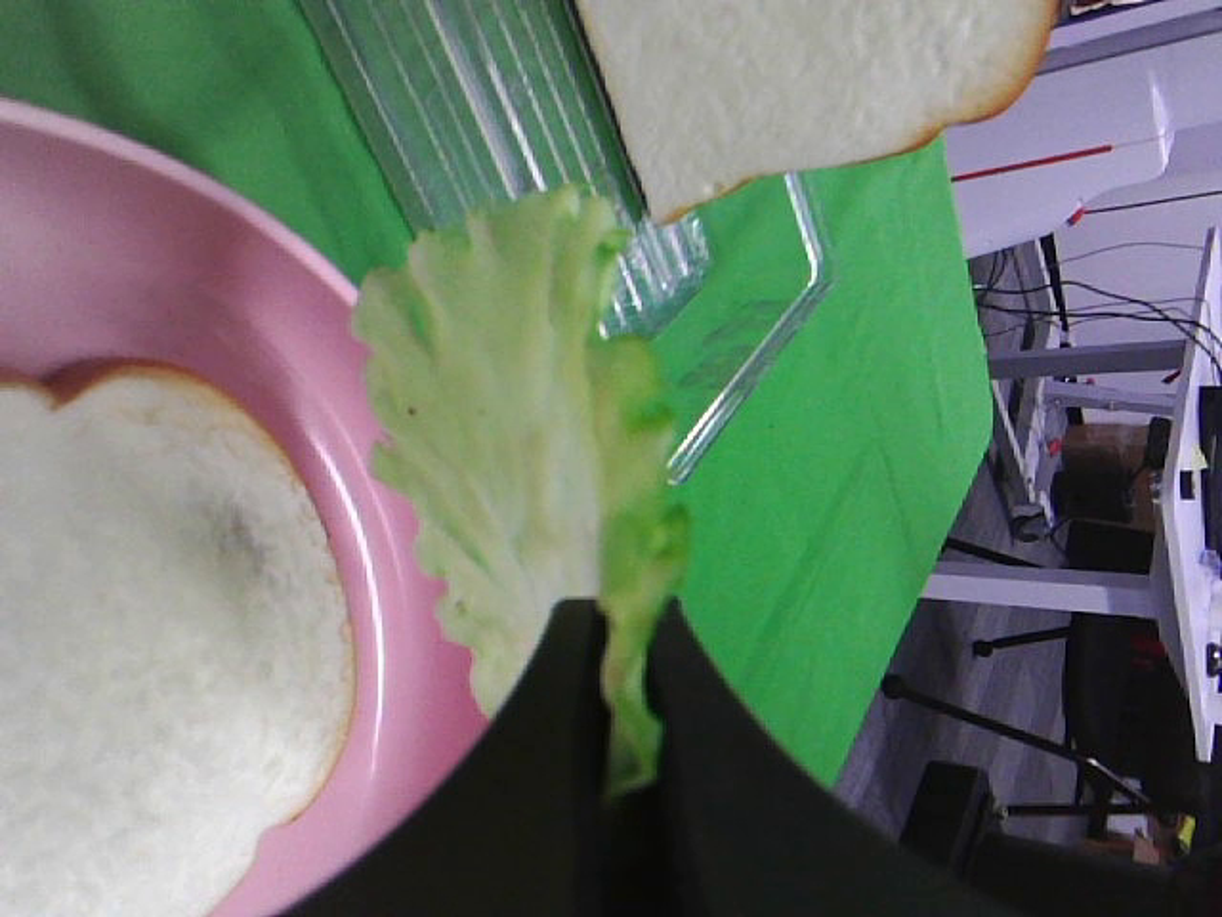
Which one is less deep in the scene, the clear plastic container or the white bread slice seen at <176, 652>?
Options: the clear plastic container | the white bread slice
the white bread slice
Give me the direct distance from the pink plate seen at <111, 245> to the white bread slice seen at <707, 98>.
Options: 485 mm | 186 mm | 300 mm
186 mm
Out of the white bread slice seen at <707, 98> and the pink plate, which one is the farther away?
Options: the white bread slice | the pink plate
the white bread slice
